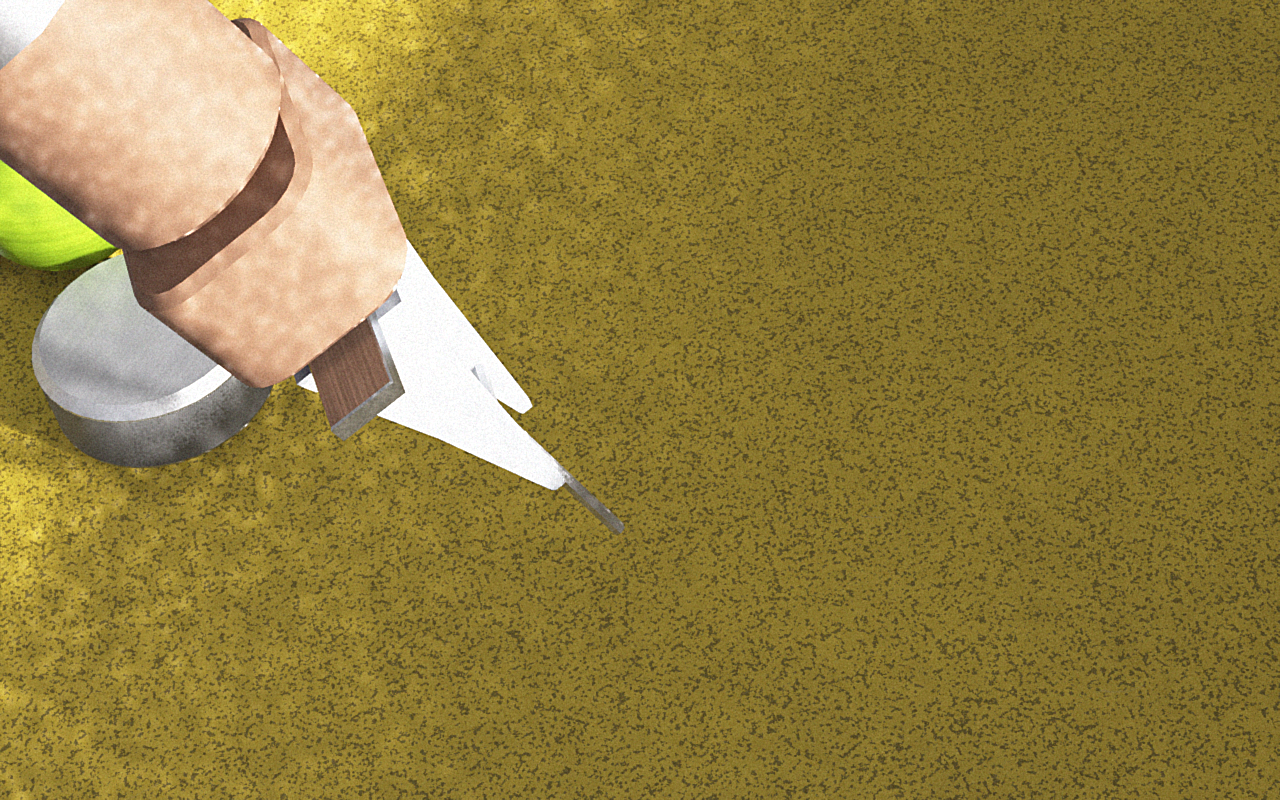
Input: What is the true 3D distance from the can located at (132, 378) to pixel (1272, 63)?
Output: Roughly 45 centimeters in a straight line.
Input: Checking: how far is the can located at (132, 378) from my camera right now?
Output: The can located at (132, 378) sits about 84 centimeters away.
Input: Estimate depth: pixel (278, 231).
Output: Pixel (278, 231) sits about 56 centimeters away.
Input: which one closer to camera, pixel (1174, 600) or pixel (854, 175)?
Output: Pixel (1174, 600) is in front.
